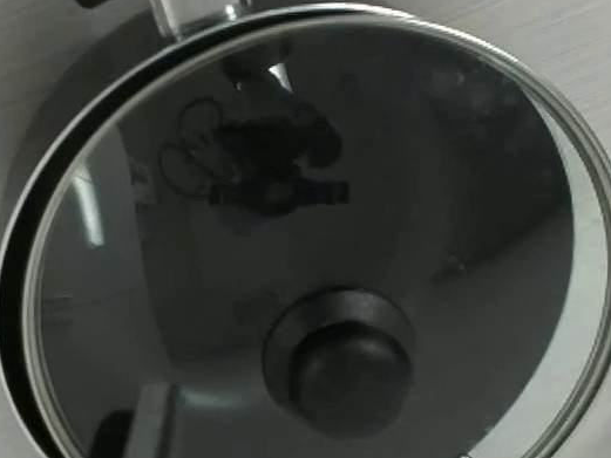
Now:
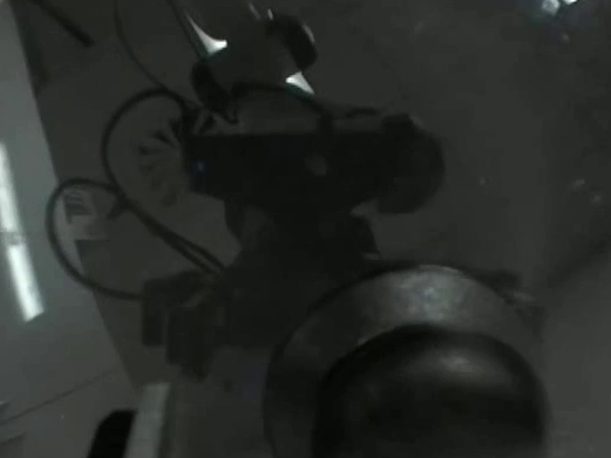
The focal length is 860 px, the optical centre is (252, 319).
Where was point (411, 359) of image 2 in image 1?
[348, 341]
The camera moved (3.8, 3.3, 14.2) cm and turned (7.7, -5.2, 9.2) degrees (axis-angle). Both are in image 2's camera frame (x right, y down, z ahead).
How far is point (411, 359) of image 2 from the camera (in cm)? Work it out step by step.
Match in image 1: (348, 341)
Lens distortion: small
Without the rotation = (348, 341) rotated by (-7.7, 5.2, -9.2) degrees = (441, 436)
Disparity in y = 436 - 359 = 77 px
Pixels from centre = 436 - 319 = 117 px
Depth = (focal length * move down - pixels from centre * move ahead) / disparity = (860 * 3.3 - 117 * 14.2) / 77 = (2838 - 1661.4) / 77 = 1176.6 / 77 = 15.3 cm
